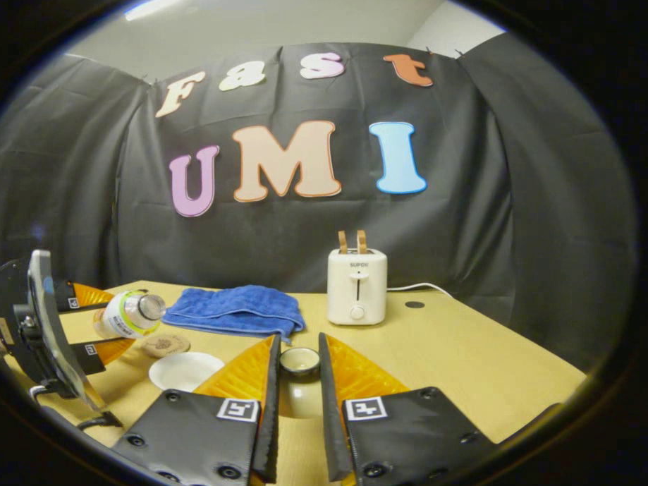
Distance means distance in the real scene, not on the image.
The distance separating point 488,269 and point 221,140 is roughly 114 centimeters.
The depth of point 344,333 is 42 centimeters.
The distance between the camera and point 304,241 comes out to 76 centimeters.
